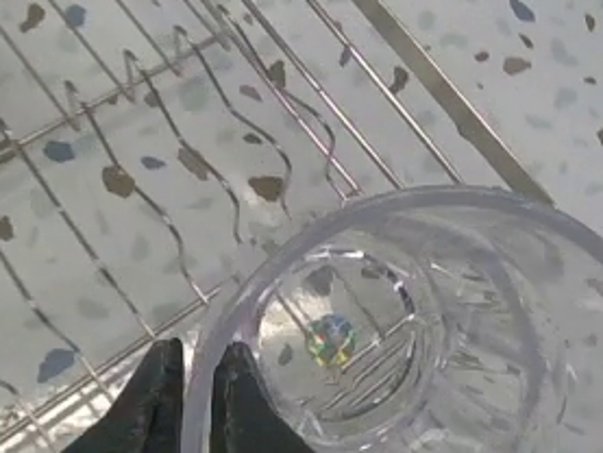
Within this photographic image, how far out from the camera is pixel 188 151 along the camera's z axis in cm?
43.8

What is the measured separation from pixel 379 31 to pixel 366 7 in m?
0.018

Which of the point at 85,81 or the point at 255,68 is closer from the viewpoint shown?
the point at 85,81

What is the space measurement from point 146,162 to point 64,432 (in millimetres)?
139

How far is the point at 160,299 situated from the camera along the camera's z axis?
0.404 meters

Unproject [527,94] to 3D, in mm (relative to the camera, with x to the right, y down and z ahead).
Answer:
(135, -79, 517)

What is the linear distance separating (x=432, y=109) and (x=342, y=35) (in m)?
0.067

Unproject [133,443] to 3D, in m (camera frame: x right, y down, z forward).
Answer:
(-0.019, 0.025, 0.097)

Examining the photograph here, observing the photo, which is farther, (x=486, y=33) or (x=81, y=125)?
(x=486, y=33)

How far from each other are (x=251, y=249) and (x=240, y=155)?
5.2 cm

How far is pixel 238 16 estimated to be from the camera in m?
0.479

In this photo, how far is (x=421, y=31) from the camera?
20.16 inches

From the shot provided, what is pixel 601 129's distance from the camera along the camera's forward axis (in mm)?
523

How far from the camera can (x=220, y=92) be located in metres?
0.457

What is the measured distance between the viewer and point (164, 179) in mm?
429

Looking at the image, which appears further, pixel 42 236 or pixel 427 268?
pixel 42 236

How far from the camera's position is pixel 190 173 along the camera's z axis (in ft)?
1.423

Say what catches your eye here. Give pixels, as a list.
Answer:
- clear glass cup (447,362)
